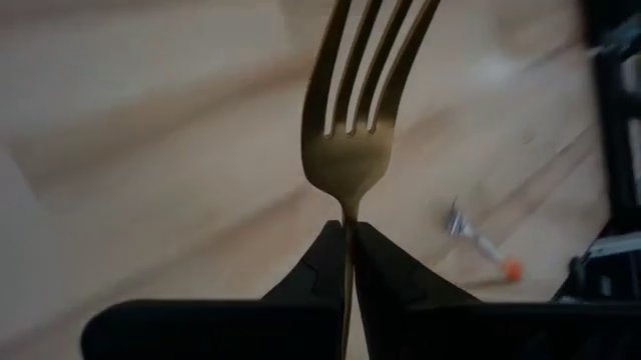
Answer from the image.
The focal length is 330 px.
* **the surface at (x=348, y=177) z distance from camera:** 102 millimeters
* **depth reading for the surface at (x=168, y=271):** 199 millimeters
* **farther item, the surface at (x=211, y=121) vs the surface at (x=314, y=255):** the surface at (x=211, y=121)
